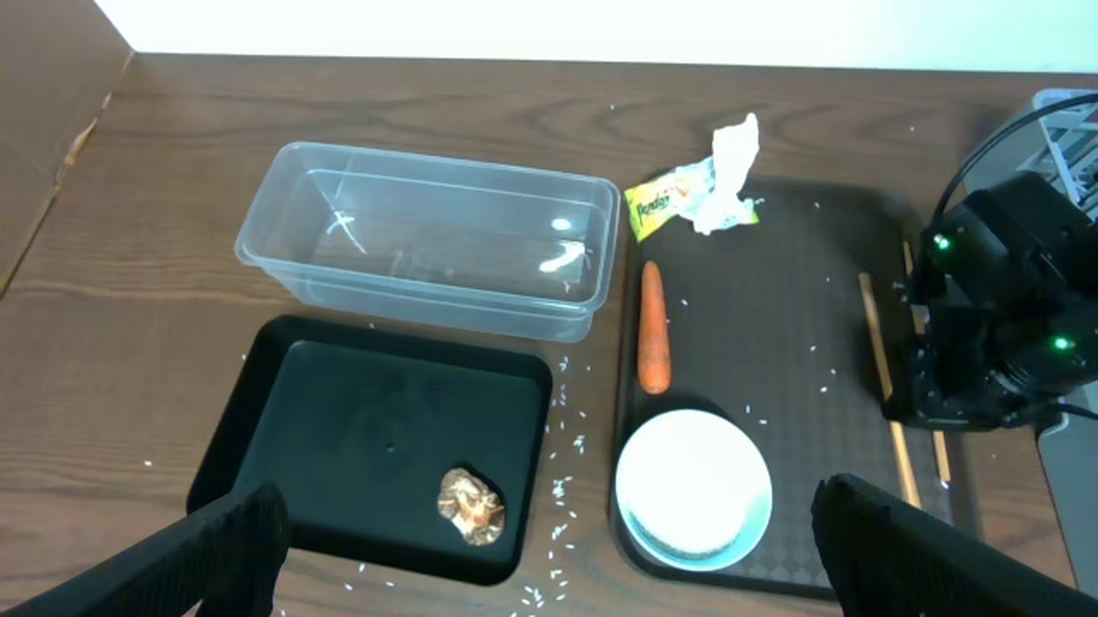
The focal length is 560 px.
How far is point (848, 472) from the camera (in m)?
0.476
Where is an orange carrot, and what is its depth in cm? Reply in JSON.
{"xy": [654, 345], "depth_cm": 49.9}
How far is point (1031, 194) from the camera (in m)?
0.318
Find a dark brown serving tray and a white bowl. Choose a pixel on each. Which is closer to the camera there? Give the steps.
Dark brown serving tray: at (764, 276), depth ≈ 55.8 cm
White bowl: at (692, 482), depth ≈ 45.8 cm
Comparison: 45.8 < 55.8
Closer: white bowl
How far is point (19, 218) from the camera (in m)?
0.588
